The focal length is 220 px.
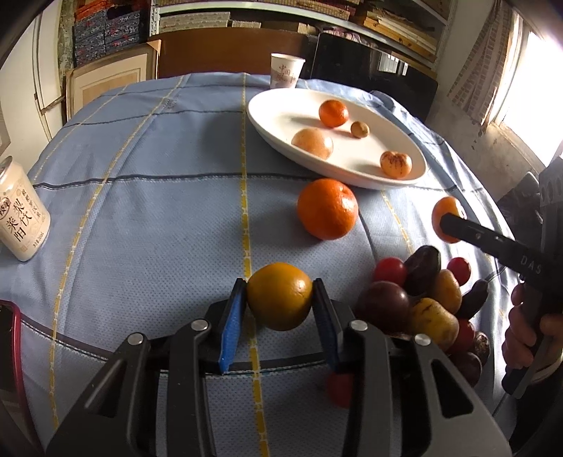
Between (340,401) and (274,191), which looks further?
(274,191)

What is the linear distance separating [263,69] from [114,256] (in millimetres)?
1267

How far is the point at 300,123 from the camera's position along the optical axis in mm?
290

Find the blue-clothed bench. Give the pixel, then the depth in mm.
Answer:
(158,211), 165 mm

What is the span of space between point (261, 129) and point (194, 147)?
84mm

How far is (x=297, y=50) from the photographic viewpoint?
0.903 m

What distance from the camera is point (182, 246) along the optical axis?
0.494 ft

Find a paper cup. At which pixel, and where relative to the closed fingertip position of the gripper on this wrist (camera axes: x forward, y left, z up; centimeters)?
(286,72), offset (22.6, -1.6, 36.2)

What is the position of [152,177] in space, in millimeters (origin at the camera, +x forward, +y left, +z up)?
(187, 126, 55)

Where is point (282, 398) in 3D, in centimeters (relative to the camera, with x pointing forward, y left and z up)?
(10.0, -0.2, -9.9)

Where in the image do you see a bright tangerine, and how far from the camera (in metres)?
(327, 209), 0.146 metres

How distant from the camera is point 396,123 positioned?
41.2 centimetres

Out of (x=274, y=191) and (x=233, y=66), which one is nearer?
(x=274, y=191)

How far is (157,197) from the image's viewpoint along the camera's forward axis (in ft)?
0.568

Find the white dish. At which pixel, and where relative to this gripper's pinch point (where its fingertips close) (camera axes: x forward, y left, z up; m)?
(274, 116), offset (0.148, 0.005, 0.199)

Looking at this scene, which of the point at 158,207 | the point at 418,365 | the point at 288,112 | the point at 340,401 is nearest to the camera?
the point at 418,365

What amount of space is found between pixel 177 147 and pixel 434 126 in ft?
5.901

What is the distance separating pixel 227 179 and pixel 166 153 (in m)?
0.089

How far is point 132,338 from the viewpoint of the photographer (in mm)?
62

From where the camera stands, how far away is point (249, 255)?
155 millimetres

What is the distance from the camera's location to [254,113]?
0.771 ft
